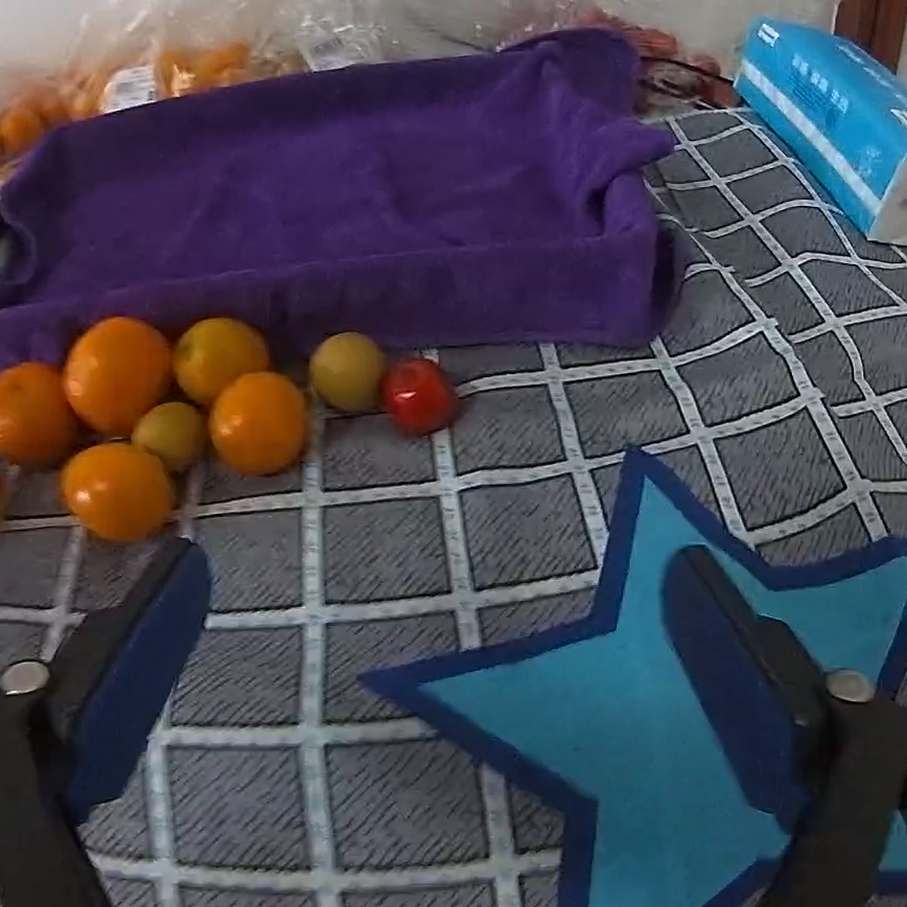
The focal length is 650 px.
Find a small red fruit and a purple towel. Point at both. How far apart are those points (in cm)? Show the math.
Small red fruit: at (419, 397), depth ~ 20.6 cm
Purple towel: at (471, 200), depth ~ 29.9 cm
Offset across the image ~ 9.4 cm
Depth offset = 29.9 - 20.6 = 9.3 cm
Distance = sqrt(offset across the image**2 + depth offset**2) = sqrt(9.4**2 + 9.3**2) = 13.2 cm
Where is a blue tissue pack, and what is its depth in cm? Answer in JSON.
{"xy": [901, 171], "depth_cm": 22.5}
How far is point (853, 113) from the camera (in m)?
0.248
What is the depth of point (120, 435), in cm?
20.9
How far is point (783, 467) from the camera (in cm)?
18.4
